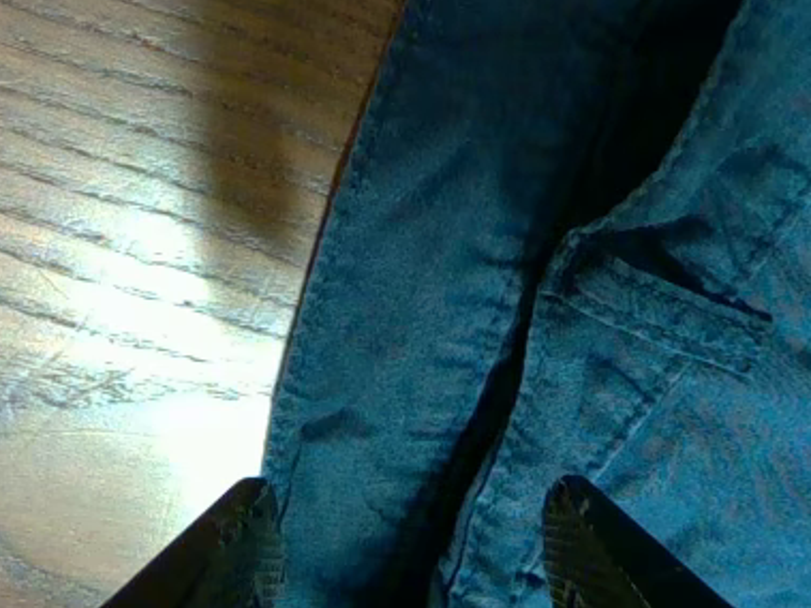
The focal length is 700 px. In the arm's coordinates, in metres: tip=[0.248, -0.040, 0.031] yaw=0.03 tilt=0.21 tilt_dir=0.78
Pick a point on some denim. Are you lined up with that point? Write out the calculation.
Denim: at (773, 341)
Where the gripper would land: (375, 373)
Error right in the image ≈ 0.079 m
Error up in the image ≈ 0.006 m
Image right, in the arm's axes = (cos(yaw), sin(yaw)) = (cos(0.03), sin(0.03)) = (1.000, 0.030)
Image up, in the arm's axes = (-sin(yaw), cos(yaw)) = (-0.030, 1.000)
Move = error right × image right + error up × image up = 0.079 × (1.000, 0.030) + 0.006 × (-0.030, 1.000) = (0.079, 0.008) m
Target = tip + move = (0.248, -0.040) + (0.079, 0.008) = (0.327, -0.032) m
Distance to move = √(0.079² + 0.008²) = 0.079 m
Lined up (within 0.02 m)? 0.079 ≥ 0.02, so no
